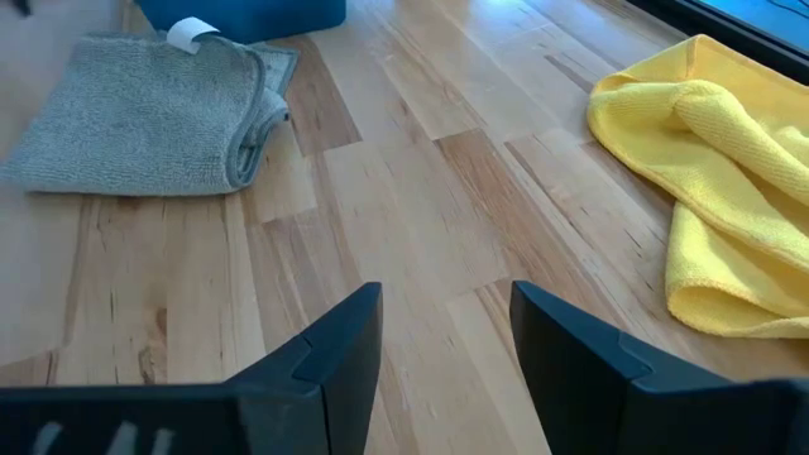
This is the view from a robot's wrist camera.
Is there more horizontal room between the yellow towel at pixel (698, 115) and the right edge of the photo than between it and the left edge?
No.
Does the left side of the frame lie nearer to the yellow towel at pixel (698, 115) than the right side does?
No.
